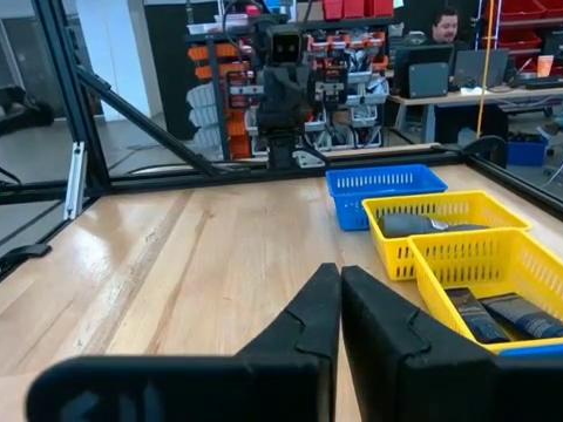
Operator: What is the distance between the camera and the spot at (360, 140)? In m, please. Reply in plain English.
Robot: Relative to the camera, the spot at (360, 140) sits at a depth of 2.250 m.
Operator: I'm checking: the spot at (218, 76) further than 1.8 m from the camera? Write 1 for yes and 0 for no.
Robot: 1
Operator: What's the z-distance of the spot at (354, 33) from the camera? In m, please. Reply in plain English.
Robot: The z-distance from the camera to the spot at (354, 33) is 2.084 m.
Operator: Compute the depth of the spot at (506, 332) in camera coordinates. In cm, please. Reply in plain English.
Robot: From the viewpoint of this photo, the spot at (506, 332) is 33.3 cm away.
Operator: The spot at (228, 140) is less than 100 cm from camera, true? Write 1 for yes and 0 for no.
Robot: 0
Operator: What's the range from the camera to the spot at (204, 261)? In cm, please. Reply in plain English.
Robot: The spot at (204, 261) appears at a camera distance of 51.9 cm.
